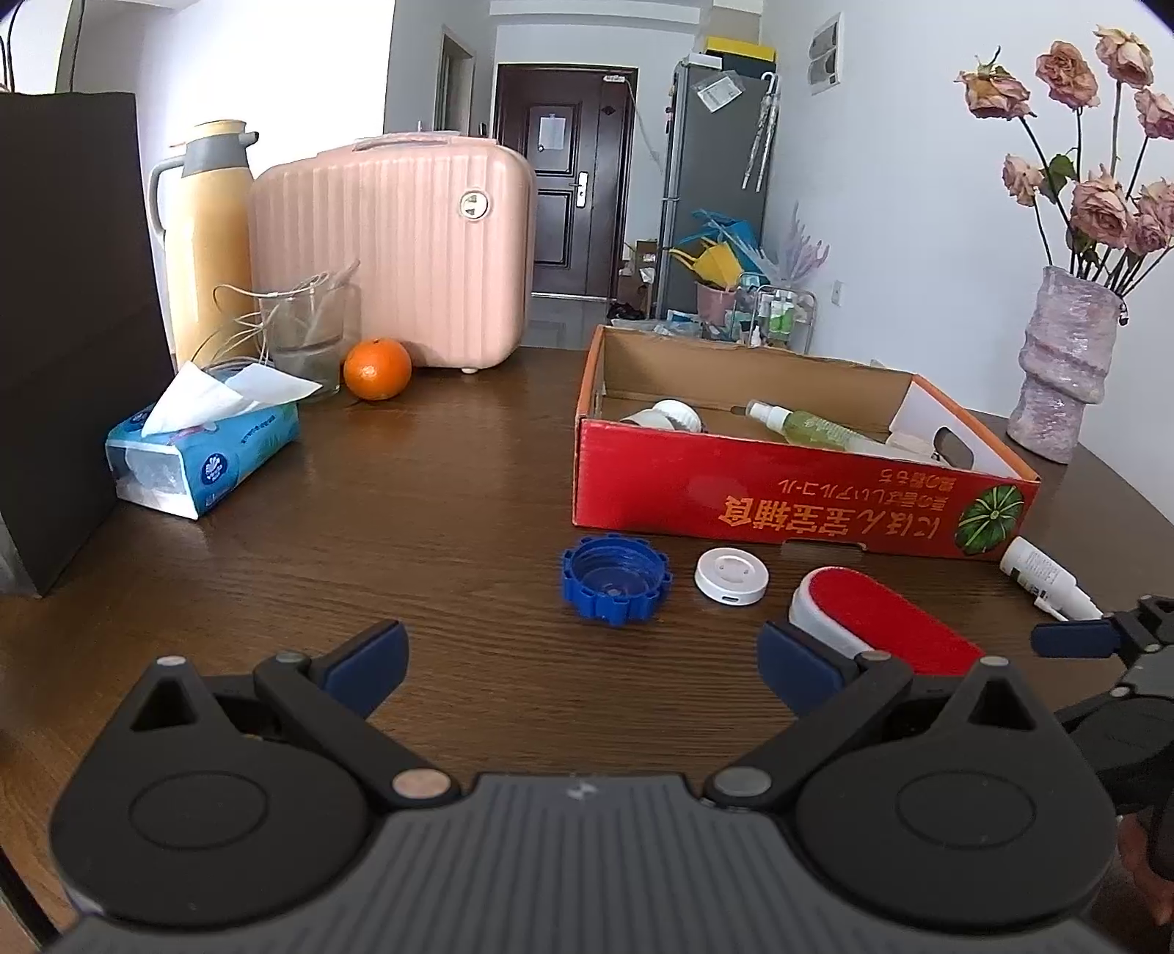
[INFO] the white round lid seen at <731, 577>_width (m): 0.040
